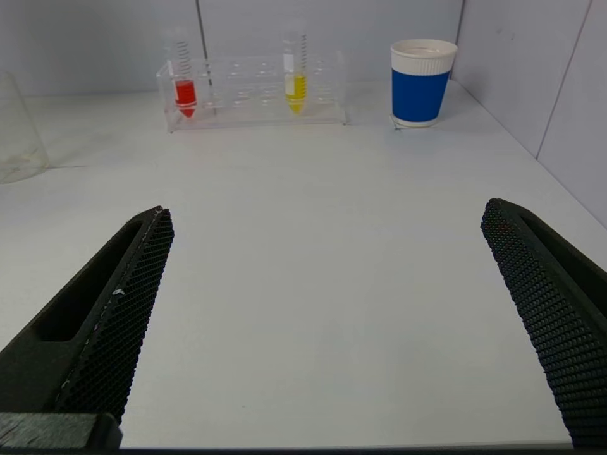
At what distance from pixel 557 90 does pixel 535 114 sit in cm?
4.2

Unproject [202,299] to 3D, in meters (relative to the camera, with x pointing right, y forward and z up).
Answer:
(-0.074, 0.299, -0.052)

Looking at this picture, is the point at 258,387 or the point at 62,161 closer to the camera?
the point at 258,387

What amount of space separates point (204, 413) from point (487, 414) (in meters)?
0.155

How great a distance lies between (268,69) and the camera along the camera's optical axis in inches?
26.58

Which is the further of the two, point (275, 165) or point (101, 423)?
point (275, 165)

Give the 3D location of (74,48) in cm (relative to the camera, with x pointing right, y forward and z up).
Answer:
(-36.6, 65.1, 28.6)

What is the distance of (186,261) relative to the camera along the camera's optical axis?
334 mm

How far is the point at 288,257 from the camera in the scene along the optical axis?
33.4 centimetres

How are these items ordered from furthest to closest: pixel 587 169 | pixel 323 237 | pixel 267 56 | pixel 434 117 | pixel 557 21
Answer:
pixel 267 56 → pixel 434 117 → pixel 557 21 → pixel 587 169 → pixel 323 237

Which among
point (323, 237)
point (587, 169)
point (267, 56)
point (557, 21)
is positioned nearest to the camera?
point (323, 237)

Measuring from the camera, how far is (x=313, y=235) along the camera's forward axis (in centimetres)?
35.7

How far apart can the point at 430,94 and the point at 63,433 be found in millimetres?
515

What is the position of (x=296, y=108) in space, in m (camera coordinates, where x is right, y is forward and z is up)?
(-0.009, 0.548, 0.158)

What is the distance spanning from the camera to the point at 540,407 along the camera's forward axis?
0.736 feet

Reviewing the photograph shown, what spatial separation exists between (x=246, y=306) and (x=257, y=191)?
0.516 feet

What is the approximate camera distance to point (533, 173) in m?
0.429

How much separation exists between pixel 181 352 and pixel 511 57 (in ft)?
1.622

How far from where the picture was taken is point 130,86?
690 millimetres

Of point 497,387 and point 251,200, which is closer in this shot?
point 497,387

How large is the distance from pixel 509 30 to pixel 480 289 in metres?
0.366

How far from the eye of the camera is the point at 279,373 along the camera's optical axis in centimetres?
24.7

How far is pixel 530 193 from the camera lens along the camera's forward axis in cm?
39.8
